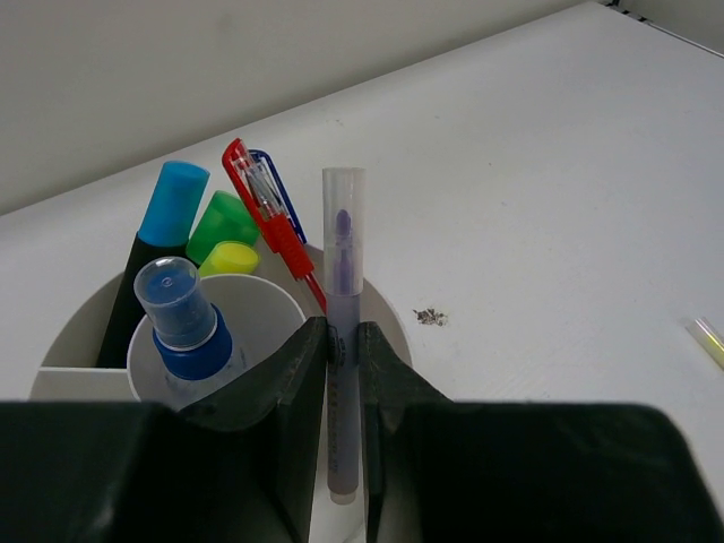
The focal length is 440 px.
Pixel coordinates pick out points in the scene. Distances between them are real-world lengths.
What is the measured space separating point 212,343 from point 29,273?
0.24 meters

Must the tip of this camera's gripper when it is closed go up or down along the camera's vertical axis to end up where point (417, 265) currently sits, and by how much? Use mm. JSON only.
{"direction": "up", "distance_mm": 27}

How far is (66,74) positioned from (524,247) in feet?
1.17

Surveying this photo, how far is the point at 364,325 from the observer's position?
135mm

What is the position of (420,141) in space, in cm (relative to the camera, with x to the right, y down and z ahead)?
(6.0, -13.1, 42.5)

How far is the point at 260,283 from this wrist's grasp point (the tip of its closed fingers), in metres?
0.04

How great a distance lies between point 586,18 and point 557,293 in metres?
0.52

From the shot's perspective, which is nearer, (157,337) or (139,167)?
(157,337)

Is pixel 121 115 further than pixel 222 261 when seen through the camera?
Yes

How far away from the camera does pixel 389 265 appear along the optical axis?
33.1 cm

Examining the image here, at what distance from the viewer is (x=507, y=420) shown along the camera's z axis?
0.03 meters

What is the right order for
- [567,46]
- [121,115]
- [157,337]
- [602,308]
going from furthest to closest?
1. [567,46]
2. [121,115]
3. [602,308]
4. [157,337]

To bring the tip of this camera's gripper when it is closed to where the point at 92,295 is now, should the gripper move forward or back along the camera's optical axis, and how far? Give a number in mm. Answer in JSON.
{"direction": "forward", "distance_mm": 36}

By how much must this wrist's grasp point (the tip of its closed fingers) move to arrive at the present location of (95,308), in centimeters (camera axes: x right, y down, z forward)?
(-10.6, -0.4, 3.8)

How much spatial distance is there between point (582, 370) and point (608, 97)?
1.207 feet

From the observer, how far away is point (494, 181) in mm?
398

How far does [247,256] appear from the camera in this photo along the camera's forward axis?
187mm

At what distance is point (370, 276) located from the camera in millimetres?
324

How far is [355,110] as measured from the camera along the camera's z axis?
1.467ft

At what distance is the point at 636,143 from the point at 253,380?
50.1 cm

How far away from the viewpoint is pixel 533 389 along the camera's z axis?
27.9cm

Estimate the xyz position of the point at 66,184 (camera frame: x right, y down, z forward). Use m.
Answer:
(-0.234, -0.075, 0.352)

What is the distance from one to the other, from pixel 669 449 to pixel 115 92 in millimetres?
392

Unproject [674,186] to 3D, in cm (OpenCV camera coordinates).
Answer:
(30.0, -8.7, 41.3)

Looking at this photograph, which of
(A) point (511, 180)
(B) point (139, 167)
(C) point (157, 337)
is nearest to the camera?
(C) point (157, 337)

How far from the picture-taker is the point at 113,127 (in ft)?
1.14
